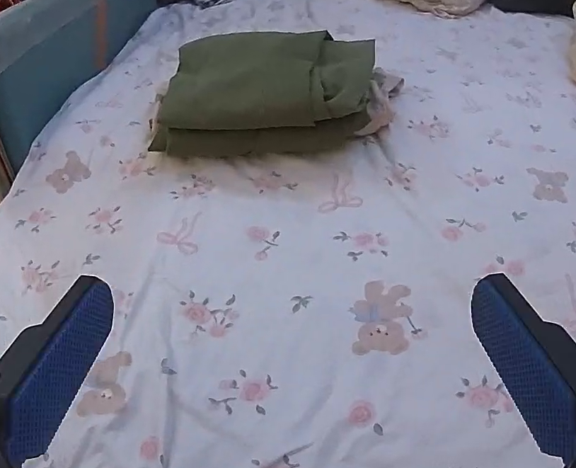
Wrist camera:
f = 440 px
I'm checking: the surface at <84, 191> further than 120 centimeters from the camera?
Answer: no
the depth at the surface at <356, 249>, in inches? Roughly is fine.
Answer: 16 inches, roughly.
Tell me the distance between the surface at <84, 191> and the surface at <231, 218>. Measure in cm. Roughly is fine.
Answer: They're about 20 centimeters apart.
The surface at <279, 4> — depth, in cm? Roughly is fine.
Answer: 114 centimeters or so.
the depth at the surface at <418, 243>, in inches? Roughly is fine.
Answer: Approximately 16 inches.
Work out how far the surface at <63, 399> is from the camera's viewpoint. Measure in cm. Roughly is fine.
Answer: The depth is 9 centimeters.
